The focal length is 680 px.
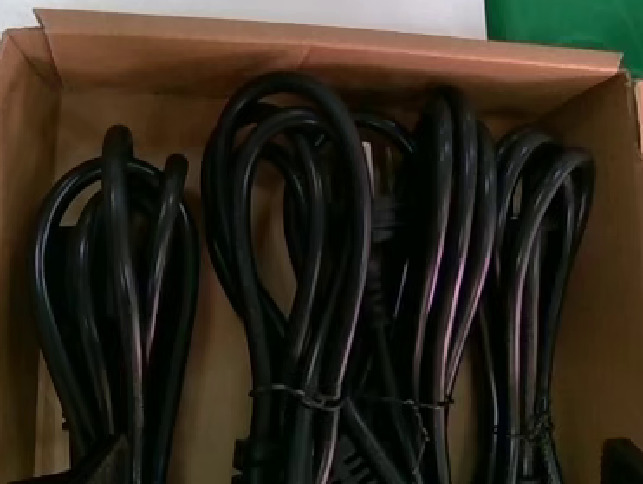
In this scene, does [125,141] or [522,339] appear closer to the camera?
[125,141]

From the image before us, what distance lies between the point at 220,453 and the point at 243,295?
0.185 ft

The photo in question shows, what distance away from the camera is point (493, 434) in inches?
8.75

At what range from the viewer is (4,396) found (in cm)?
18.7

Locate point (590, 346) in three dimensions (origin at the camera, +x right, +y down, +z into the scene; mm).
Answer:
(90, 35, 229)

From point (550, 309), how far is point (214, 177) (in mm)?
115

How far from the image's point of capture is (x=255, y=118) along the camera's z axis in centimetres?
20.5

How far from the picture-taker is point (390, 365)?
0.702 ft

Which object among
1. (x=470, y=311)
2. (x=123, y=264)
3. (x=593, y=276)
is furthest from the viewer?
(x=593, y=276)

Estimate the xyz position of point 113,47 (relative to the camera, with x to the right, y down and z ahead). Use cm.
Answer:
(-5.8, -5.4, 18.6)

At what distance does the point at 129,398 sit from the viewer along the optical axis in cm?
18.6

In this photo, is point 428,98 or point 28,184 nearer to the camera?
point 28,184

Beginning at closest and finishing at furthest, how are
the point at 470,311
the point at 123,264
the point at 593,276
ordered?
1. the point at 123,264
2. the point at 470,311
3. the point at 593,276

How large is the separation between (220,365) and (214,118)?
81 mm

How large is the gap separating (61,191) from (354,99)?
0.097 meters

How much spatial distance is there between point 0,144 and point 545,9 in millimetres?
203

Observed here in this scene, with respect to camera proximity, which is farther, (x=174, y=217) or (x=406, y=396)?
(x=406, y=396)

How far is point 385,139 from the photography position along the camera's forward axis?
0.740ft

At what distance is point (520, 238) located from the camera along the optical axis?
20.5cm

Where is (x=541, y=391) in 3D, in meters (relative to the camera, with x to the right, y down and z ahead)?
(0.071, 0.048, 0.221)

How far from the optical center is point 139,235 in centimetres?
18.9

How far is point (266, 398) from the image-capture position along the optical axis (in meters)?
0.192

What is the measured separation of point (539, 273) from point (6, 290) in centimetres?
15.4
